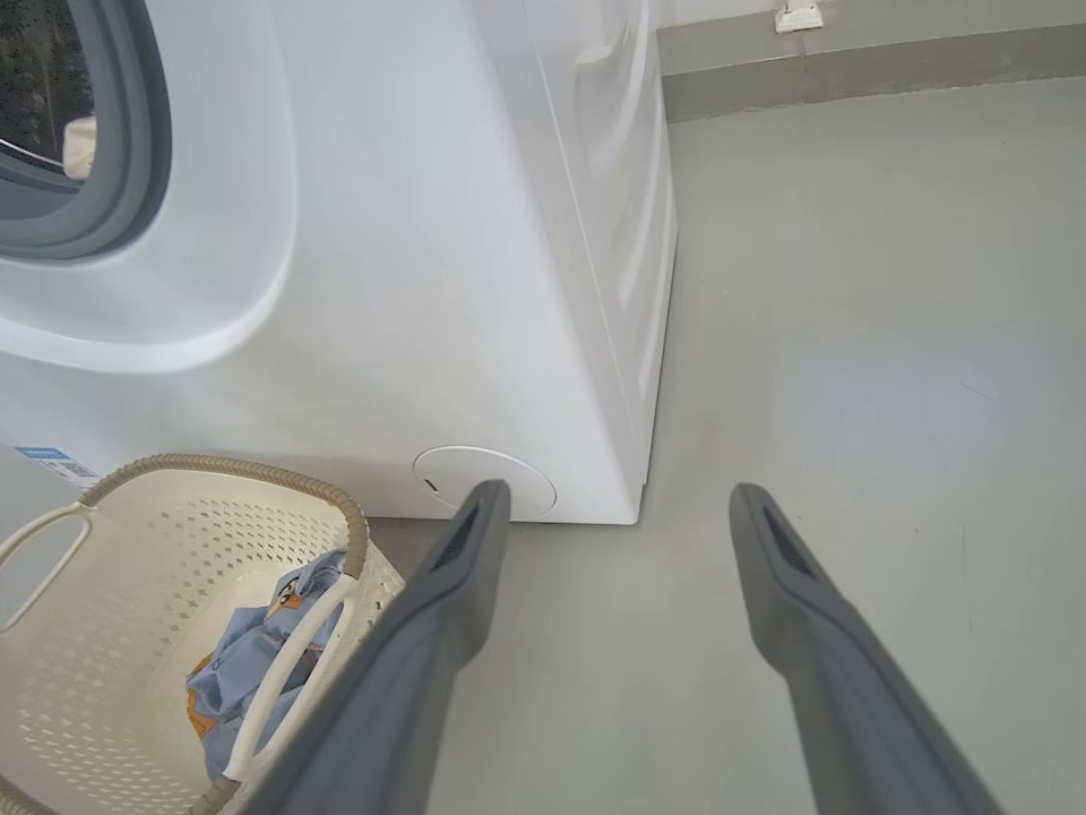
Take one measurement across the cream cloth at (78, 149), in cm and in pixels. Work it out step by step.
True size ≈ 3.7 cm
Endpoints: (76, 178), (81, 118)
Size in pixels = √((81 - 76)² + (178 - 118)²) = 60 px
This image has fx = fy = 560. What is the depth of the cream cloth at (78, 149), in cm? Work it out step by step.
Depth = focal length · true size / size in pixels = 560 · 3.7 / 60 = 34.5 cm
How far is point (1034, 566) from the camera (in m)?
0.37
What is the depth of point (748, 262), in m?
0.63
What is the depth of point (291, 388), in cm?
34.7
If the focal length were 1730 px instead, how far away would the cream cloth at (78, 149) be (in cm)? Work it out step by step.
Depth = focal length · true size / size in pixels = 1730 · 3.7 / 60 = 106.7 cm
